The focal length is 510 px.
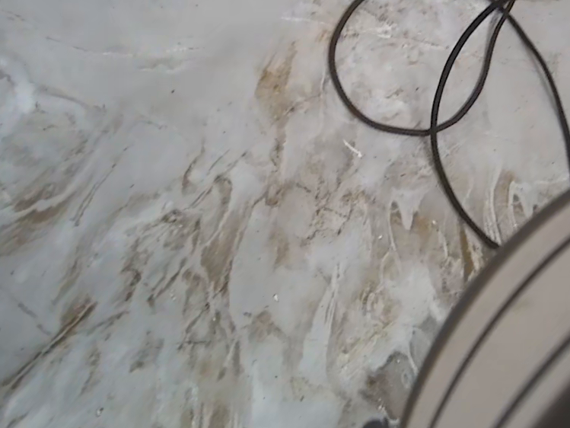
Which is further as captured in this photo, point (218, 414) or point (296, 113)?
point (296, 113)

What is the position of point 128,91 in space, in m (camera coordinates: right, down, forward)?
(-0.100, -0.079, 0.380)

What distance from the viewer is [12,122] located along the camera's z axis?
371 mm

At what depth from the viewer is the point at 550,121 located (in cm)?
37.9

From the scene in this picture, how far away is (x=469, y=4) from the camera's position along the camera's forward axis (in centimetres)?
41.7

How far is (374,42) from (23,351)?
29.2cm

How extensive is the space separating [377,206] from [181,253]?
12.7 centimetres

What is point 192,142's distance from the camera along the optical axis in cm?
36.8

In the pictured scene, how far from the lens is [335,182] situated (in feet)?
1.179

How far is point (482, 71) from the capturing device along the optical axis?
1.285 ft

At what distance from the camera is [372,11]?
41.1 centimetres

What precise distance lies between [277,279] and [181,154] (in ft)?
0.333

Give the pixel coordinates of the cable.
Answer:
(434, 109)

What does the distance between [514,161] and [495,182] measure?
1.00 inches

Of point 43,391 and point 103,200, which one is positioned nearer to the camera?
point 43,391

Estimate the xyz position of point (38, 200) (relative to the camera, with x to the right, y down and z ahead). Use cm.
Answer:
(-14.0, -1.0, 35.4)

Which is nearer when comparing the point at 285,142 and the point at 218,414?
the point at 218,414

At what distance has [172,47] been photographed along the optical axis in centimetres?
39.3
